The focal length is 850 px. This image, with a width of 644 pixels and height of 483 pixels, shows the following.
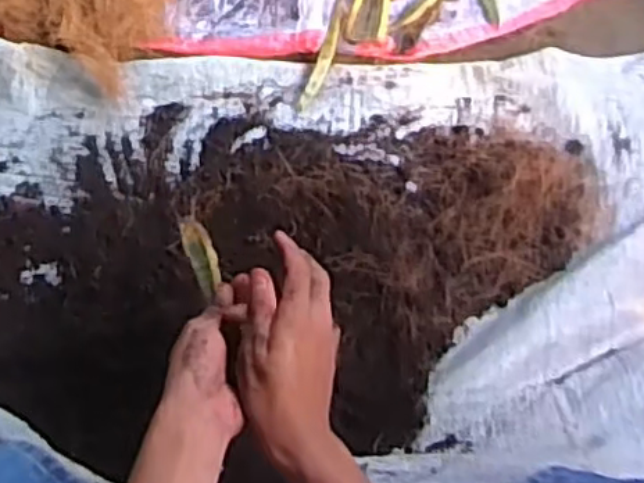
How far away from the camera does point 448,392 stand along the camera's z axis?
0.80 m

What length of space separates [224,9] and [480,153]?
1.121ft

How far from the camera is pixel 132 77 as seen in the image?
3.012 feet

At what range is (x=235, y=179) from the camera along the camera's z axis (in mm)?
857

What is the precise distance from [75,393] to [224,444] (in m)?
0.23

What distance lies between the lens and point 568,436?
799mm

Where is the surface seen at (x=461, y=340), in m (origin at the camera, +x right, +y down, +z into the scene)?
(0.122, 0.087, 0.836)

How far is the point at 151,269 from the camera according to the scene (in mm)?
805

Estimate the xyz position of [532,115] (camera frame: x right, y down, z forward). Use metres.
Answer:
(0.220, -0.139, 0.959)

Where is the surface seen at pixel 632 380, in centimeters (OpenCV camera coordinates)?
(26.5, 11.7, 83.1)

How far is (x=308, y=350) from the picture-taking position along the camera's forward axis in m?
0.61

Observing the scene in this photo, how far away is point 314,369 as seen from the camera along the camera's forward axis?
611 millimetres

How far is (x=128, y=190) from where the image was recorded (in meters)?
0.85

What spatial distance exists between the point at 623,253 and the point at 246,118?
390 millimetres

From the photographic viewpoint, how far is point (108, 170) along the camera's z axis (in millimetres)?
866
